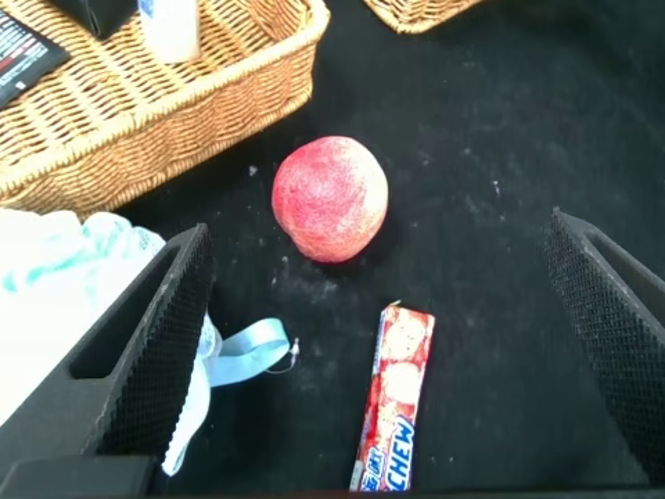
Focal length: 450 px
Which of the Hi-Chew candy bar at pixel x=396, y=402 and the spot at x=306, y=283 is the camera farther from?
Answer:
the spot at x=306, y=283
What depth does the camera see the spot at x=322, y=282 at? Roughly is fine. Write numbers in words.
Answer:
eleven inches
Need depth of the spot at x=426, y=161 from the camera. Roughly is fine. Write numbers in words.
Answer:
thirteen inches
The spot at x=642, y=136 and the spot at x=13, y=83: which of them is farther from the lens?
Answer:
the spot at x=642, y=136
